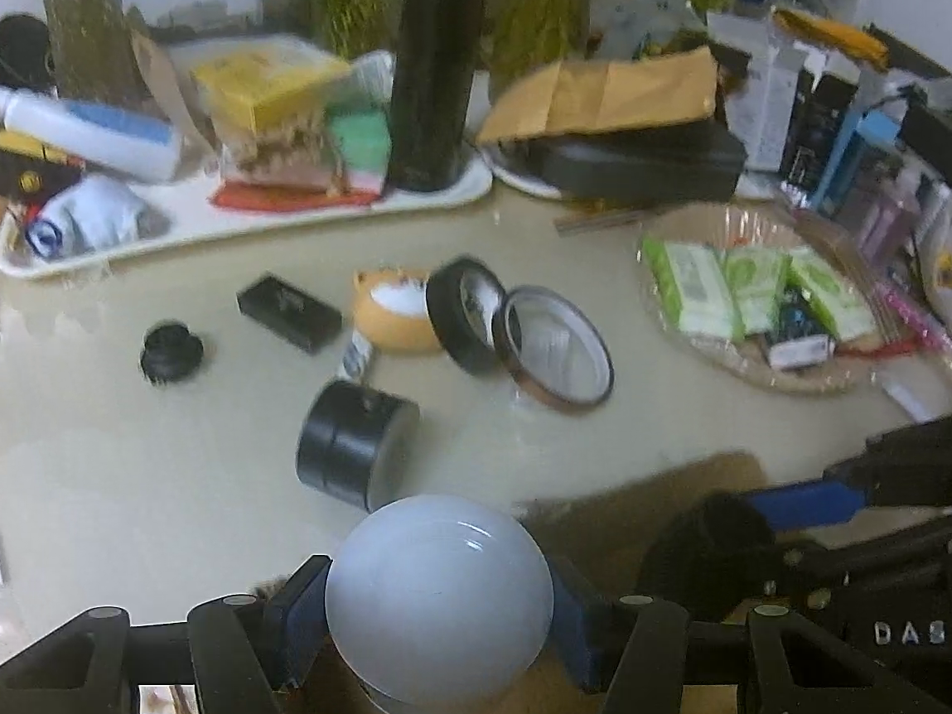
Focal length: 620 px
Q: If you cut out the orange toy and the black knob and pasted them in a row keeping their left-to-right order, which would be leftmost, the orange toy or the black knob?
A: The black knob
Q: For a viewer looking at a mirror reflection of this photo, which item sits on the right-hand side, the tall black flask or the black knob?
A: The black knob
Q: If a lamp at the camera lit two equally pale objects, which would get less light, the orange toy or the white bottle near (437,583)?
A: The orange toy
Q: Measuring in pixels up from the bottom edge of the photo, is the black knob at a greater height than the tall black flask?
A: No
